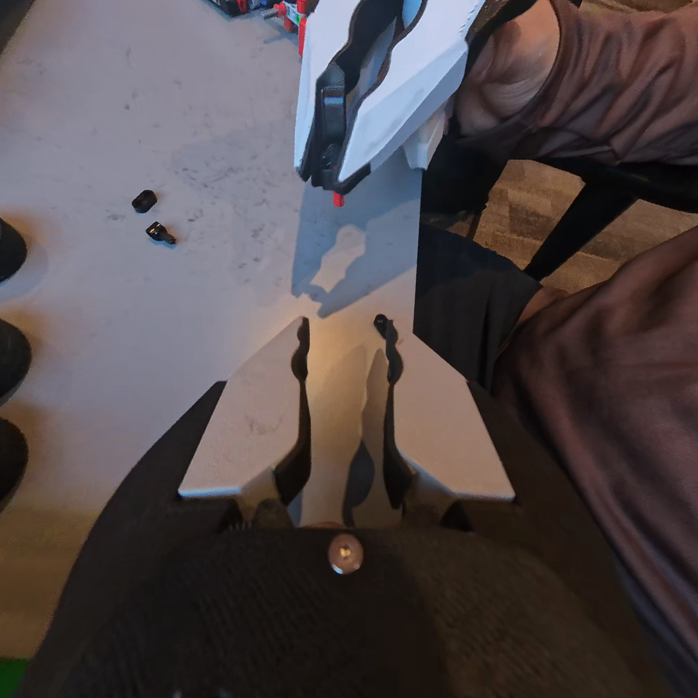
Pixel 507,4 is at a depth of 10cm.
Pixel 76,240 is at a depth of 16cm.
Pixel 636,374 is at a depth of 17cm.
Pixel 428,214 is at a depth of 113cm.
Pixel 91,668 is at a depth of 4cm.
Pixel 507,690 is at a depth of 4cm.
